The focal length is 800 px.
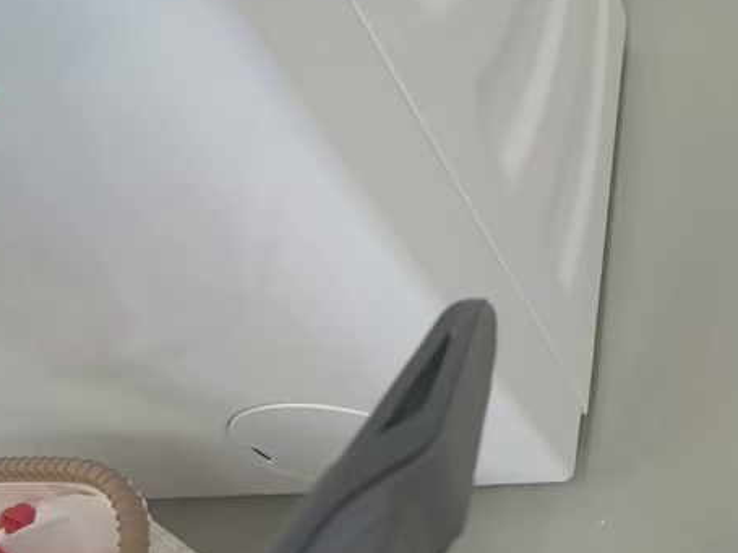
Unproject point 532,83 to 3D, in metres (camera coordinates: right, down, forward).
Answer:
(0.080, -0.097, 0.394)

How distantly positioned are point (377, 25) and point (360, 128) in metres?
0.04

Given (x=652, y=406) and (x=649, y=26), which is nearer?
(x=652, y=406)

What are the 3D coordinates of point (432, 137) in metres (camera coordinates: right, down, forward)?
(0.022, -0.050, 0.292)

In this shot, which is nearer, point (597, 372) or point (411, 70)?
point (411, 70)

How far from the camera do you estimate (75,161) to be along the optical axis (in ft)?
0.87

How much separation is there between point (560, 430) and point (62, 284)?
0.21 metres

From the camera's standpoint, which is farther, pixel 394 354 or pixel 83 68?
pixel 394 354

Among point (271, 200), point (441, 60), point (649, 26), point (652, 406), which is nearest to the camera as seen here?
point (271, 200)

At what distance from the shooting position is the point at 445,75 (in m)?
0.30

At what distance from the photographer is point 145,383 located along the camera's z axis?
38.6 cm

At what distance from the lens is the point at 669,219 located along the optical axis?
1.584 ft

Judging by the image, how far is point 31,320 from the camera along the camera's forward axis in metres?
0.36

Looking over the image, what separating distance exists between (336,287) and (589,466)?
20.2 centimetres

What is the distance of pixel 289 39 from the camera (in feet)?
0.74

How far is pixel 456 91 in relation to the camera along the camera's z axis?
312mm

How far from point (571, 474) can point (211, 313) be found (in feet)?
0.60

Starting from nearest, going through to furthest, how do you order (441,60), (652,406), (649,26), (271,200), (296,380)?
(271,200) → (441,60) → (296,380) → (652,406) → (649,26)

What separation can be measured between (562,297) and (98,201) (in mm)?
215

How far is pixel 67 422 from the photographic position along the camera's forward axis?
440 mm

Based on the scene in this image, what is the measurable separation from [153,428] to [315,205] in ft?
0.68

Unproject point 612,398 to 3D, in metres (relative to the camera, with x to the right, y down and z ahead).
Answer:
(0.131, 0.069, 0.432)

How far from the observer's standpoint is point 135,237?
0.29 m
